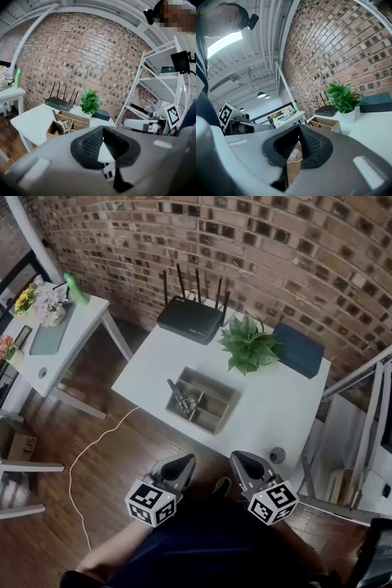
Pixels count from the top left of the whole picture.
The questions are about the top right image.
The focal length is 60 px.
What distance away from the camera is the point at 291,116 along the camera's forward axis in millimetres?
1057

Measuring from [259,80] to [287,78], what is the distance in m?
2.31

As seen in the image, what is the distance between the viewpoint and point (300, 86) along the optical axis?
130.8cm

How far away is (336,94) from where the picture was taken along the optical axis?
26.5 centimetres

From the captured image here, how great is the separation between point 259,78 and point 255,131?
12.228ft

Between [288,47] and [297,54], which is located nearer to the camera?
[297,54]

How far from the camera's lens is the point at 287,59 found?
1.34m

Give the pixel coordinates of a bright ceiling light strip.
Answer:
(226,43)

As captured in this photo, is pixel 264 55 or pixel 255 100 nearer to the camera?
pixel 264 55

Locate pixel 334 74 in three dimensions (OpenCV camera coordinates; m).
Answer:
(0.419, -0.247, 0.496)

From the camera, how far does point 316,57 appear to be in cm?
60.0

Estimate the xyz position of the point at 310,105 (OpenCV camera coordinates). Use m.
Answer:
(0.358, 0.155, 1.207)

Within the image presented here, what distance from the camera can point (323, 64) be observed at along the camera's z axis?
566 millimetres

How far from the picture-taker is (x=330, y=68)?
512 mm

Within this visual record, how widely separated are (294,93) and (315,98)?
0.94 meters

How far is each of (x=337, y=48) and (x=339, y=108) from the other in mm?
536

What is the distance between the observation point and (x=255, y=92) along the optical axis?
4136 millimetres

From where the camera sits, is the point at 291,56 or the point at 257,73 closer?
the point at 291,56
